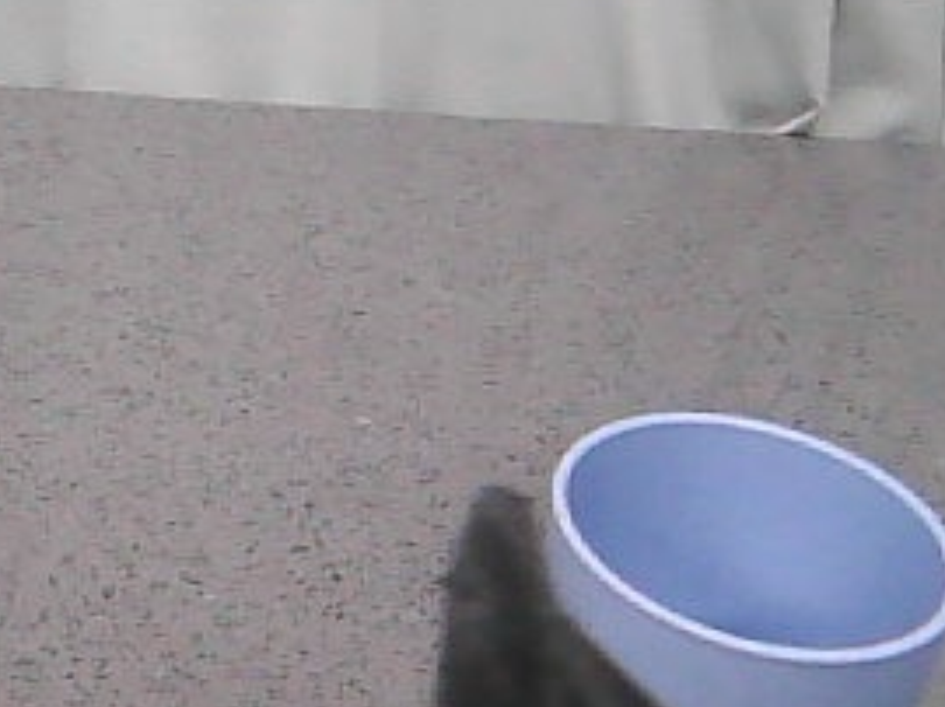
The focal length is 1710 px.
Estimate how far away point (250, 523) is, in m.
0.505
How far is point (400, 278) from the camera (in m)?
0.642
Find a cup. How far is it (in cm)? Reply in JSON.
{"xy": [740, 558], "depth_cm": 38.1}
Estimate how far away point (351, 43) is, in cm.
77.1
